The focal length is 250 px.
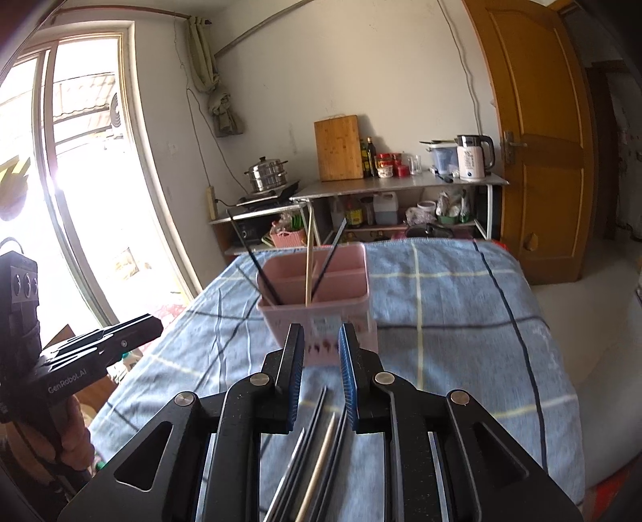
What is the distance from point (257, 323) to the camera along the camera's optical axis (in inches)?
18.02

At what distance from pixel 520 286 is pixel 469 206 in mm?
1234

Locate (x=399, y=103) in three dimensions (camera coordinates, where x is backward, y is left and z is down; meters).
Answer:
(-1.268, -0.513, -1.065)

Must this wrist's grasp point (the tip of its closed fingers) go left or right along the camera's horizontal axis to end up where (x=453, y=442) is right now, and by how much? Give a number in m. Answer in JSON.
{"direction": "right", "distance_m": 0.037}

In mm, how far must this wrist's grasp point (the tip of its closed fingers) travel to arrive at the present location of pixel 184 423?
86

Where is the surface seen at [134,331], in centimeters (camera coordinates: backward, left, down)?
(-14.5, 14.0, 4.7)

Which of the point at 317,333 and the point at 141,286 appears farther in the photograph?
the point at 141,286

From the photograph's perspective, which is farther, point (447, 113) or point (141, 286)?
point (141, 286)

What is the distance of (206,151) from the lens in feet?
4.841

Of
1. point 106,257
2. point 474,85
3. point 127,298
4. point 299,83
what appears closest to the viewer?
point 474,85

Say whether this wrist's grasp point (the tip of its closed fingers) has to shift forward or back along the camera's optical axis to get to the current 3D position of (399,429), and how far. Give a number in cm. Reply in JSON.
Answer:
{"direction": "back", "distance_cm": 7.5}

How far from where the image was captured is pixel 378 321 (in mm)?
396

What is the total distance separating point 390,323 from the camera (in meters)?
0.382

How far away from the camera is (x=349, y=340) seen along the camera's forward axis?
0.103 m

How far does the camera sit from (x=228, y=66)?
136.8 centimetres

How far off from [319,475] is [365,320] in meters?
0.196

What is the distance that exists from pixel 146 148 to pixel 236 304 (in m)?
1.313

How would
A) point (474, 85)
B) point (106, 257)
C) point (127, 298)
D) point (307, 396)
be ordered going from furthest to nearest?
point (106, 257) > point (127, 298) > point (474, 85) > point (307, 396)

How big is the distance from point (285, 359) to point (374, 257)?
516mm

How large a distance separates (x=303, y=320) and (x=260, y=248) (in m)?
1.371

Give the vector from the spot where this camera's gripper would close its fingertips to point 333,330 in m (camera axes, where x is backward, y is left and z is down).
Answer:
(-0.182, -0.017, 0.042)

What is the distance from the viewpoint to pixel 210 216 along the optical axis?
157.6 centimetres

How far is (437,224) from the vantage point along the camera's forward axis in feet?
4.661

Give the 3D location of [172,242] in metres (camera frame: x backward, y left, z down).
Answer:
(-1.394, 0.952, -0.177)

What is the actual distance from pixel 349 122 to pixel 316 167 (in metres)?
0.413

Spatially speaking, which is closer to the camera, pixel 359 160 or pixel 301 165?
pixel 359 160

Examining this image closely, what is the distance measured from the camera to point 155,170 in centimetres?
116.0
